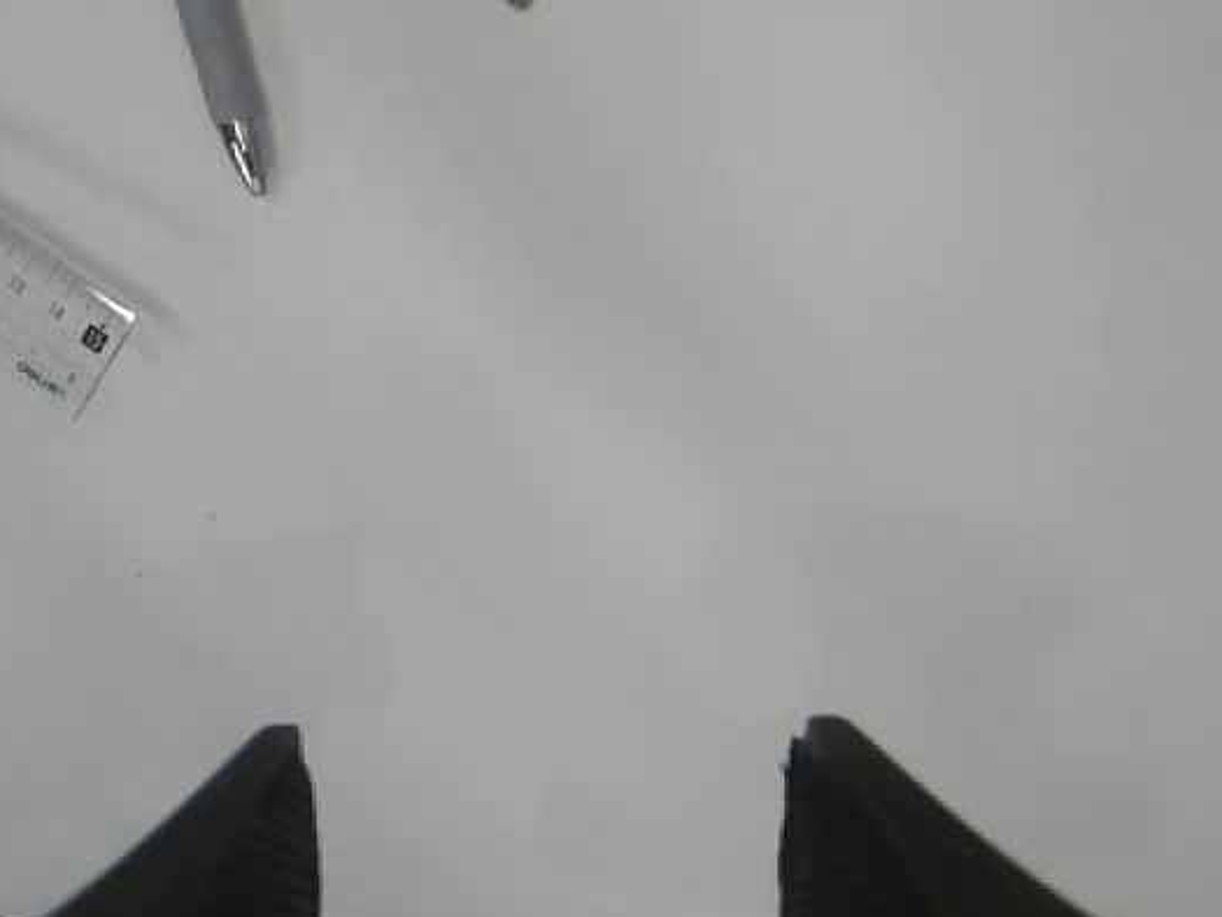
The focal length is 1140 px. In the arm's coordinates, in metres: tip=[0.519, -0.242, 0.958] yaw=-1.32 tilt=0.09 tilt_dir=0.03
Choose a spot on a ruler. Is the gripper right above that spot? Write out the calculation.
Ruler: at (10, 296)
Going straight down, the gripper lands at: (517, 395)
Error right in the picture ≈ -0.112 m
Error up in the picture ≈ 0.025 m
Picture right, in the arm's axes = (cos(yaw), sin(yaw)) = (cos(-1.32), sin(-1.32)) = (0.248, -0.969)
Picture up, in the arm's axes = (-sin(yaw), cos(yaw)) = (0.969, 0.248)
Move = error right * picture right + error up * picture up = -0.112 * (0.248, -0.969) + 0.025 * (0.969, 0.248) = (-0.004, 0.115) m
Goal = tip + move = (0.519, -0.242) + (-0.004, 0.115) = (0.515, -0.127) m
Distance to move = sqrt((-0.004)^2 + 0.115^2) = 0.115 m
Lined up (within 0.02 m)? 0.115 >= 0.02, so no
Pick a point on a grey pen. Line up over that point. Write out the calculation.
Grey pen: at (243, 138)
Going straight down, the gripper lands at: (517, 395)
Error right in the picture ≈ -0.061 m
Error up in the picture ≈ 0.058 m
Picture right, in the arm's axes = (cos(yaw), sin(yaw)) = (cos(-1.32), sin(-1.32)) = (0.248, -0.969)
Picture up, in the arm's axes = (-sin(yaw), cos(yaw)) = (0.969, 0.248)
Move = error right * picture right + error up * picture up = -0.061 * (0.248, -0.969) + 0.058 * (0.969, 0.248) = (0.041, 0.073) m
Goal = tip + move = (0.519, -0.242) + (0.041, 0.073) = (0.560, -0.169) m
Distance to move = sqrt(0.041^2 + 0.073^2) = 0.084 m
Lined up before the move (within 0.02 m)? 0.084 >= 0.02, so no
